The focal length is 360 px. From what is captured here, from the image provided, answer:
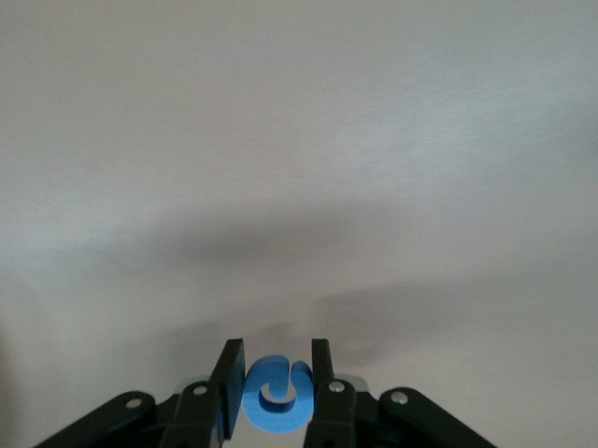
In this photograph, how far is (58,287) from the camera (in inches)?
8.29

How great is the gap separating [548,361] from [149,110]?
0.262 metres

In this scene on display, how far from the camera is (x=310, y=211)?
19.9 cm

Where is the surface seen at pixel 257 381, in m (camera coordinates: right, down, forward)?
(-0.018, 0.064, 0.147)

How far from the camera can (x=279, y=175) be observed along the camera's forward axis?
19.8cm

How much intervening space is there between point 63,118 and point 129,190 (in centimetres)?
5.5

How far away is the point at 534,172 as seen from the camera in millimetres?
192

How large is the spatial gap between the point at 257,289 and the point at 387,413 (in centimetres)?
11.4

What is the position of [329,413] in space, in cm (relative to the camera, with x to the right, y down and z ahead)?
(0.8, 5.2, 10.0)

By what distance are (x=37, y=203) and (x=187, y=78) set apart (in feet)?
0.371

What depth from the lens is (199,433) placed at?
89 millimetres

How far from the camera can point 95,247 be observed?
20.7cm

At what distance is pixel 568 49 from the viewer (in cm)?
18.5

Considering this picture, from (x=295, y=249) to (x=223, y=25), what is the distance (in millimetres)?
127

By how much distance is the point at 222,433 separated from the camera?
11.9 centimetres

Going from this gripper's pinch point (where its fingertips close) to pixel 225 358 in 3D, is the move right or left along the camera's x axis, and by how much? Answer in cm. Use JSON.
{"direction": "left", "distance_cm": 1.8}

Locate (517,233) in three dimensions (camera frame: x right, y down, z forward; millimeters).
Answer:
(117, 5, 195)

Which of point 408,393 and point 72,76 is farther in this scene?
point 72,76

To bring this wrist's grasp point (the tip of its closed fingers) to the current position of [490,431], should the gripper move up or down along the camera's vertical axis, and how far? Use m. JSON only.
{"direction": "down", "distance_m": 0.059}

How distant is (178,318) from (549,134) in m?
0.228

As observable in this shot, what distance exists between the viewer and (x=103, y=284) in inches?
8.23

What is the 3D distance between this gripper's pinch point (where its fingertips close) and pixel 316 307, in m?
0.046

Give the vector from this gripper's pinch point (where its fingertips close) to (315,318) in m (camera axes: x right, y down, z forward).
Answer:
(0.019, -0.007, 0.041)

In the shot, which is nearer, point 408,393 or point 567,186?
point 408,393
